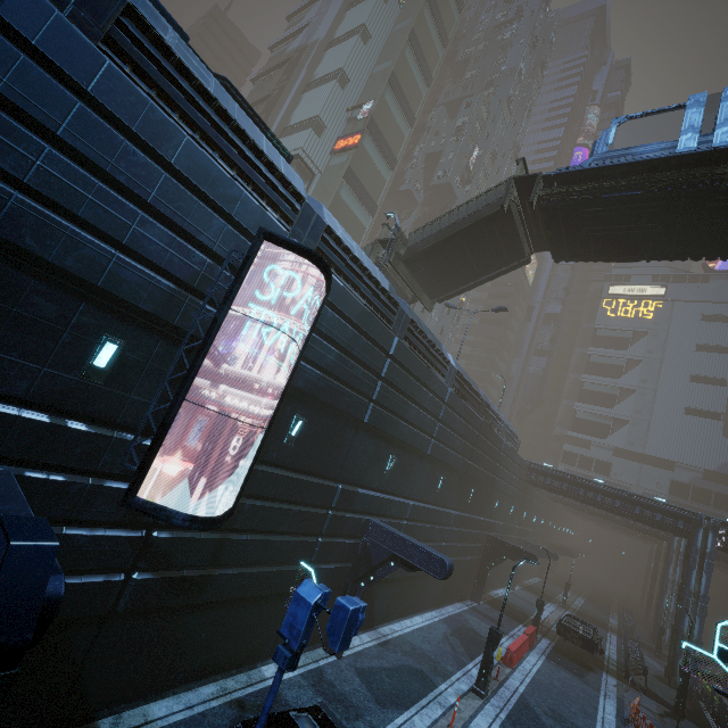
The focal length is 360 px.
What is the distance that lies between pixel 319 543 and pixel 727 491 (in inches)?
2861

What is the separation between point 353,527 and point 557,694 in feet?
46.6

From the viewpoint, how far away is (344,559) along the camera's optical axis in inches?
549

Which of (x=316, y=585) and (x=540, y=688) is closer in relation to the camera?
(x=316, y=585)

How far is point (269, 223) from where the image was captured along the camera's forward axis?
912 centimetres

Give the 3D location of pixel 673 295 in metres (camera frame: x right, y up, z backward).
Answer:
(59.40, 13.19, -69.75)

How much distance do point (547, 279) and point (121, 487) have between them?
3307 inches

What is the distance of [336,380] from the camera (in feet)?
40.3

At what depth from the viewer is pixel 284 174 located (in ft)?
32.4

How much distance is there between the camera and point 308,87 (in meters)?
38.1

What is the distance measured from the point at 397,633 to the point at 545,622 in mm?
19100

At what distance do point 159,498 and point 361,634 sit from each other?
498 inches

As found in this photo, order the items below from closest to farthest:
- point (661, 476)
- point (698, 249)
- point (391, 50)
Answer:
point (698, 249), point (391, 50), point (661, 476)

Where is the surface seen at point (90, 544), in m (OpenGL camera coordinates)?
(-5.39, -3.55, -7.18)

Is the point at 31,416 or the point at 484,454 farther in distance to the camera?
the point at 484,454

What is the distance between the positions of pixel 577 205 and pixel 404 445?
1283cm

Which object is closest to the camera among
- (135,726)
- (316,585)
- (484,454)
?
(316,585)

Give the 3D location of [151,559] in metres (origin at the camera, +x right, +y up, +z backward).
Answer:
(-4.76, -4.38, -8.17)

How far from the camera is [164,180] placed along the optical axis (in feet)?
23.5

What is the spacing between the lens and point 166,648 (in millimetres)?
9031

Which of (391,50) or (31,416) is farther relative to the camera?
(391,50)

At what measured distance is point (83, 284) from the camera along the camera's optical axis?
21.5 ft

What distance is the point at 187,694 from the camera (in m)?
9.41
